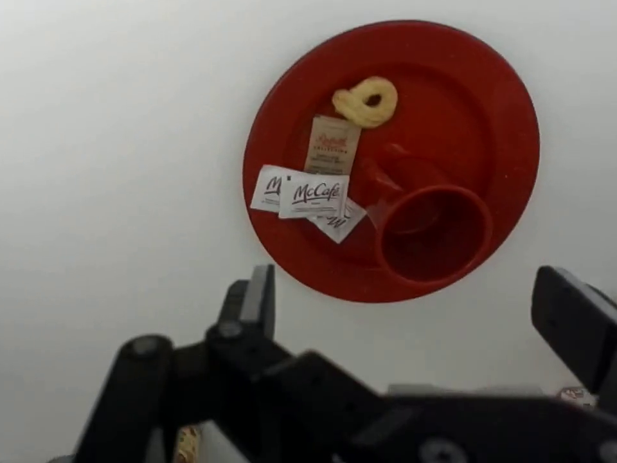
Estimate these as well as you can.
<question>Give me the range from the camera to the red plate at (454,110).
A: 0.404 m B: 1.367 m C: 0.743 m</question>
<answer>A</answer>
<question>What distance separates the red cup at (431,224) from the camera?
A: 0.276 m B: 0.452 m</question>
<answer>B</answer>
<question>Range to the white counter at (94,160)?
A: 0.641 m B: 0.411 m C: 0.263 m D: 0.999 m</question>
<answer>B</answer>
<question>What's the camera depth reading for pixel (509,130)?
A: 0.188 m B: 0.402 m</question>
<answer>B</answer>
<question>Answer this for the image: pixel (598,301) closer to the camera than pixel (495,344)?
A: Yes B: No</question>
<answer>A</answer>
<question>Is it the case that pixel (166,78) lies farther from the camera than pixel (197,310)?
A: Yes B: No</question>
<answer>B</answer>
